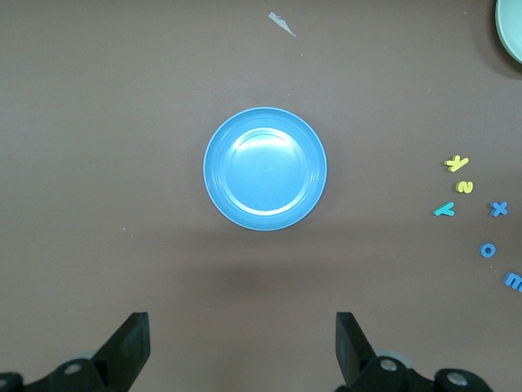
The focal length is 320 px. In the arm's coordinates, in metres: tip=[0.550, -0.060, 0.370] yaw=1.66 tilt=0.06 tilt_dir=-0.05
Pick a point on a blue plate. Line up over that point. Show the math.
Blue plate: pixel (265, 158)
Where the gripper would land: (259, 205)
Error right in the picture ≈ 0.012 m
Error up in the picture ≈ 0.076 m
Picture right, in the arm's axes = (cos(yaw), sin(yaw)) = (cos(1.66), sin(1.66)) = (-0.089, 0.996)
Picture up, in the arm's axes = (-sin(yaw), cos(yaw)) = (-0.996, -0.089)
Move = error right × picture right + error up × picture up = 0.012 × (-0.089, 0.996) + 0.076 × (-0.996, -0.089) = (-0.077, 0.005) m
Target = tip + move = (0.550, -0.060) + (-0.077, 0.005) = (0.473, -0.055) m
Distance to move = √((-0.077)² + 0.005²) = 0.077 m
Lined up before the move (within 0.02 m)? 0.077 ≥ 0.02, so no
